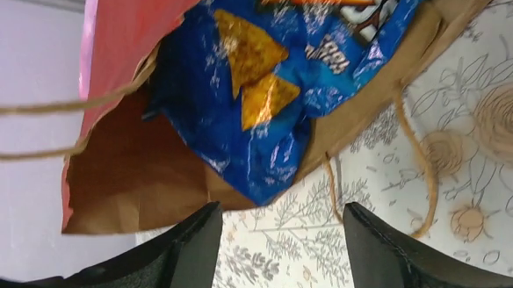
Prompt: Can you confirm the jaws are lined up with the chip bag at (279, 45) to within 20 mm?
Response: yes

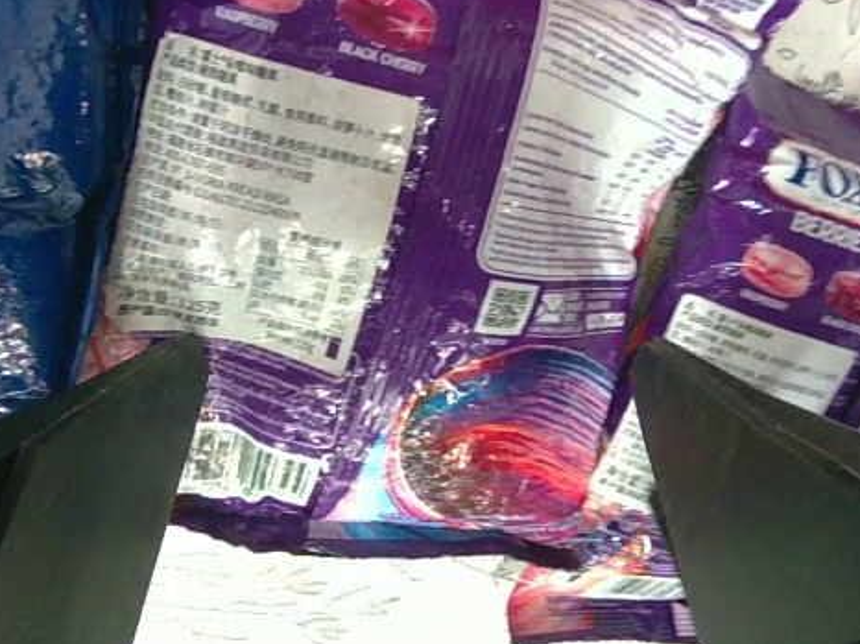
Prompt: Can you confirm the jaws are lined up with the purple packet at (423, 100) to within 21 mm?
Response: no

